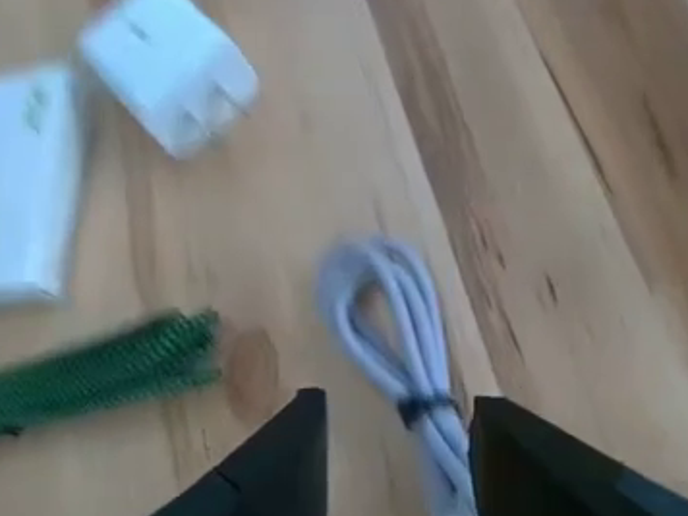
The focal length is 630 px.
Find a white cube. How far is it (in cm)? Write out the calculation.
Pixel: (171, 62)
Edges: (114, 2), (227, 127)
Apparent span = √((227 − 114)² + (127 − 2)²) = 169 px
Actual span ≈ 5.3 cm
Distance = focal length × actual span / apparent span = 630 × 5.3 / 169 = 19.8 cm
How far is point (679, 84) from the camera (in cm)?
17.6
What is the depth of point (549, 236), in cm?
17.2
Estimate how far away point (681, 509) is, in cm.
6.5
